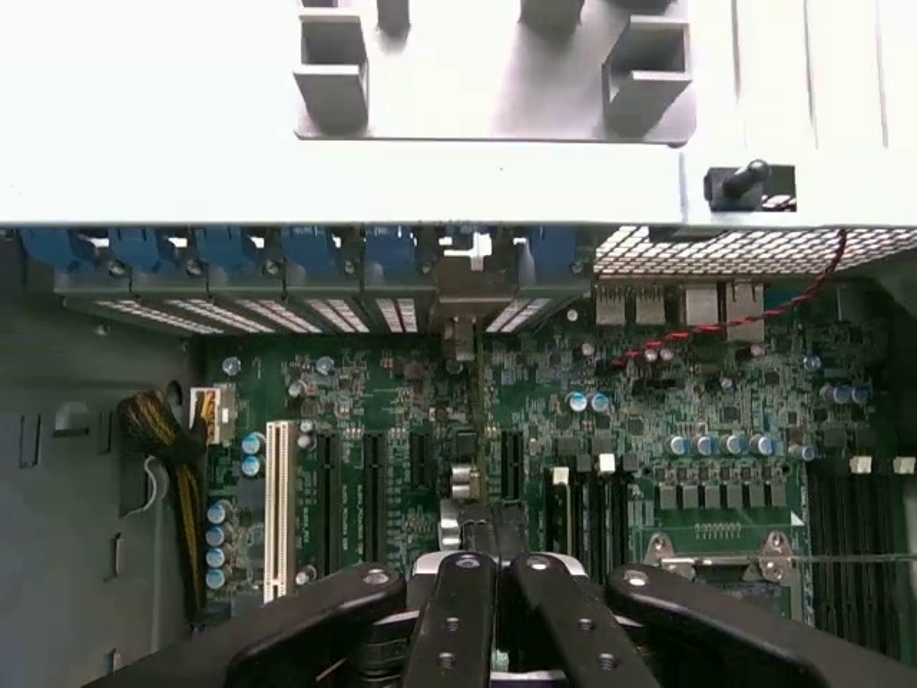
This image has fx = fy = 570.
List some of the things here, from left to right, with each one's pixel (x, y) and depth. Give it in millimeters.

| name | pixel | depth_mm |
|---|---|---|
| black yellow cable bundle | [148, 424] | 182 |
| blue silver capacitor | [215, 578] | 237 |
| blue silver capacitor | [215, 558] | 238 |
| blue silver capacitor | [250, 465] | 241 |
| blue silver capacitor | [252, 443] | 242 |
| white expansion slot | [280, 456] | 237 |
| black expansion slot | [328, 460] | 246 |
| black memory slot | [374, 502] | 248 |
| black expansion slot | [423, 462] | 249 |
| black memory slot | [512, 476] | 247 |
| blue silver capacitor | [578, 403] | 252 |
| blue silver capacitor | [599, 402] | 253 |
| blue silver capacitor | [677, 445] | 252 |
| green motherboard | [692, 456] | 259 |
| blue silver capacitor | [702, 445] | 252 |
| blue silver capacitor | [732, 445] | 253 |
| blue silver capacitor | [761, 445] | 253 |
| blue silver capacitor | [804, 452] | 258 |
| blue silver capacitor | [833, 394] | 263 |
| blue silver capacitor | [861, 394] | 264 |

